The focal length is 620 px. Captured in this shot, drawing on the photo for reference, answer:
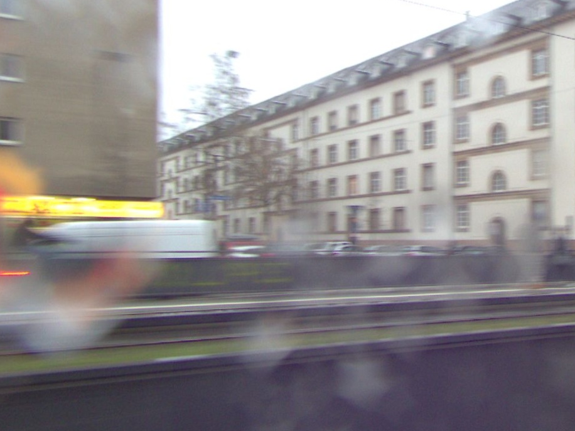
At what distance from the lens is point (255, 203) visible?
66260 millimetres

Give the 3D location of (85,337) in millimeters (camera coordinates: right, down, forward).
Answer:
(-2939, 1774, 10095)

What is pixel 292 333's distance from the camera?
10.1 m

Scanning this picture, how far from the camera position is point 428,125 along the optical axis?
157ft

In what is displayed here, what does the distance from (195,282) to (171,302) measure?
6.86 feet

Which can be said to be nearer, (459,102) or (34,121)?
(34,121)

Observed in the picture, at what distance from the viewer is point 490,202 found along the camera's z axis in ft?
135

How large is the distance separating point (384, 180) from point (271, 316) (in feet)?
140

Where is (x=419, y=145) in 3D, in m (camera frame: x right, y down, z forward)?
(10.45, -5.39, 48.14)

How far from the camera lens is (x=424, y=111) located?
156 ft

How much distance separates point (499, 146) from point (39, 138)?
27.1 metres

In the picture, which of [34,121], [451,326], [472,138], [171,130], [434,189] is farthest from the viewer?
[434,189]

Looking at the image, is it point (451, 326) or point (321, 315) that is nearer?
point (451, 326)

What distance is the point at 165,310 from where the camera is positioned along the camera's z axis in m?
10.7

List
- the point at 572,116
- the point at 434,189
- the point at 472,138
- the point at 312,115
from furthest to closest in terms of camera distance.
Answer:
the point at 312,115, the point at 434,189, the point at 472,138, the point at 572,116

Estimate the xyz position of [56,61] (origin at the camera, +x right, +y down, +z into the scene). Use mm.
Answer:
(-10315, -6778, 31358)

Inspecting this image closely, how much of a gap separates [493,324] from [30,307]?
7.68m

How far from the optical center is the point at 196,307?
10.8m

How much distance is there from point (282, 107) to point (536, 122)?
35.9 metres

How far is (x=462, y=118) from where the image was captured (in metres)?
44.0

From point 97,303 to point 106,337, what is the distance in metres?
1.37

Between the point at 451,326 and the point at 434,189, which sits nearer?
the point at 451,326

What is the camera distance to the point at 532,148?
3817 centimetres
